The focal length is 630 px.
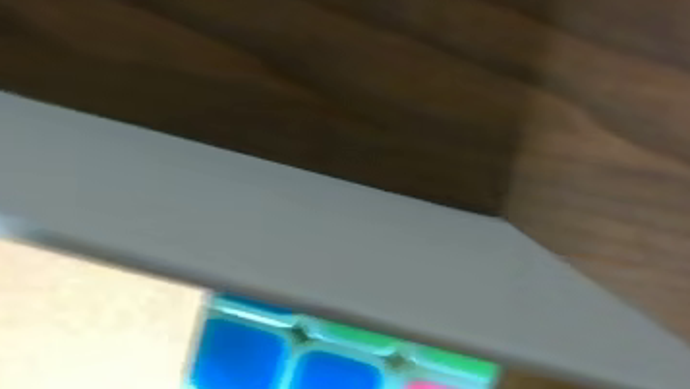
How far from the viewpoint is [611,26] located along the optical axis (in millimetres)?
170

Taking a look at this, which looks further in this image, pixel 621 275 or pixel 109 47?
pixel 621 275

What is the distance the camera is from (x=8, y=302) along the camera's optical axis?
0.545 feet

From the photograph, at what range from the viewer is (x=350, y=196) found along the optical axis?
145 mm

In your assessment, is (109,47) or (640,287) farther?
(640,287)

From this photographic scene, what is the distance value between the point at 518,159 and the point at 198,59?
0.088m

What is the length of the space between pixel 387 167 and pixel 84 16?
0.088 meters

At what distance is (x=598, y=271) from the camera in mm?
180

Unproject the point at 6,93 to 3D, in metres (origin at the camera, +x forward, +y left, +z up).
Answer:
(0.155, 0.089, 0.027)

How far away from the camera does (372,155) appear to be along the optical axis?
170mm

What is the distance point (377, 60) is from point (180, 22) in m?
0.052

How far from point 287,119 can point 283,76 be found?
11 millimetres

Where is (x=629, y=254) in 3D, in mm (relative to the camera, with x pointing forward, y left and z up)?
(181, -76, -17)

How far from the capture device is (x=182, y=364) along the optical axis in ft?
0.569

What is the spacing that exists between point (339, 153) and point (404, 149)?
0.017m

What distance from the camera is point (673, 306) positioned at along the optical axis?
0.605ft

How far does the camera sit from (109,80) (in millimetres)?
159

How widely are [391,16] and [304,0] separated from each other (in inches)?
0.88

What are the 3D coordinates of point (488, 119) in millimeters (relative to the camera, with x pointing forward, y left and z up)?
(171, -36, 19)

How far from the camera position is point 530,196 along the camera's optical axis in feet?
0.576
